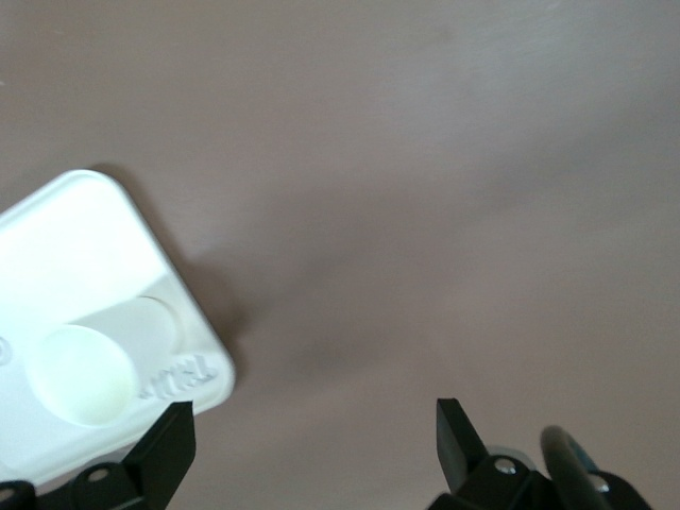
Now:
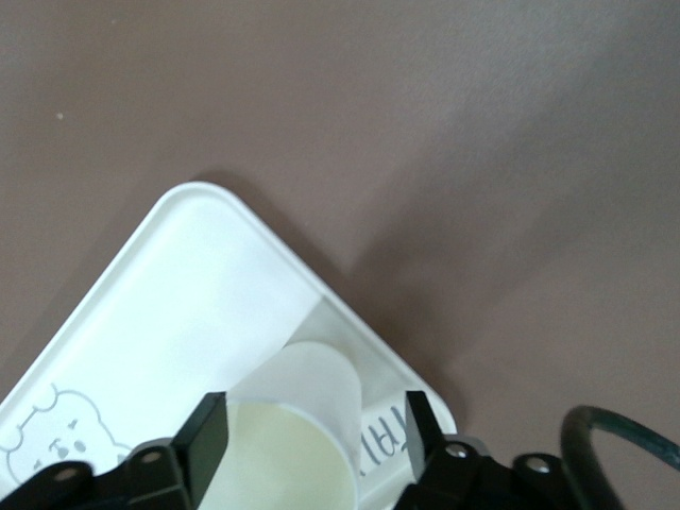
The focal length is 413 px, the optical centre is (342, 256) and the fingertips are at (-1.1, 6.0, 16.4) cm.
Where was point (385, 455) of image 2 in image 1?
[186, 385]
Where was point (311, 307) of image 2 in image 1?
[159, 277]
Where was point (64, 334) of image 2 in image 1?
out of view
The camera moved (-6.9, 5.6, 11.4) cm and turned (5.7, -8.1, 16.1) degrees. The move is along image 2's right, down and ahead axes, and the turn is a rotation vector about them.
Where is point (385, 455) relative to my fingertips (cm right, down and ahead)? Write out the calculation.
Same point in image 1: (186, 385)
Lens distortion: small
Corrected for the turn = (186, 385) rotated by (-5.7, 8.1, -16.1) degrees = (291, 457)
Parallax in x = 291 - 385 = -94 px
Pixels from centre = 291 - 342 = -51 px
Depth = (focal length * move right - pixels from centre * move ahead) / parallax = (413 * (-6.9) - (-51) * 11.4) / (-94) = (-2849.7 - (-581.4)) / (-94) = -2268.3 / (-94) = 24.1 cm
Right of the camera = (x - centre x) * depth / focal length = (385 - 342) * 24.1 / 413 = 2.5 cm
Down from the camera = (y - centre y) * depth / focal length = (455 - 256) * 24.1 / 413 = 11.6 cm
From the fingertips = (right, down, depth) - fingertips = (2.5, 11.6, 24.1) - (-1.1, 6.0, 16.4) = (3.6, 5.6, 7.7) cm
Is that point where the fingertips would close? no
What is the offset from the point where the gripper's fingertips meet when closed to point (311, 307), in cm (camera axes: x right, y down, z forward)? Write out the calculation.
Same point in image 1: (159, 277)
Lens distortion: small
Corrected for the turn = (159, 277) rotated by (-5.7, 8.1, -16.1) degrees = (240, 357)
Parallax in x = 240 - 311 = -71 px
Pixels from centre = 240 - 342 = -102 px
Depth = (focal length * move right - pixels from centre * move ahead) / parallax = (413 * (-6.9) - (-102) * 11.4) / (-71) = (-2849.7 - (-1162.8)) / (-71) = -1686.9 / (-71) = 23.8 cm
Right of the camera = (x - centre x) * depth / focal length = (311 - 342) * 23.8 / 413 = -1.8 cm
Down from the camera = (y - centre y) * depth / focal length = (307 - 256) * 23.8 / 413 = 2.9 cm
From the fingertips = (right, down, depth) - fingertips = (-1.8, 2.9, 23.8) - (-1.1, 6.0, 16.4) = (-0.7, -3.1, 7.4) cm
Is that point where the fingertips would close? no
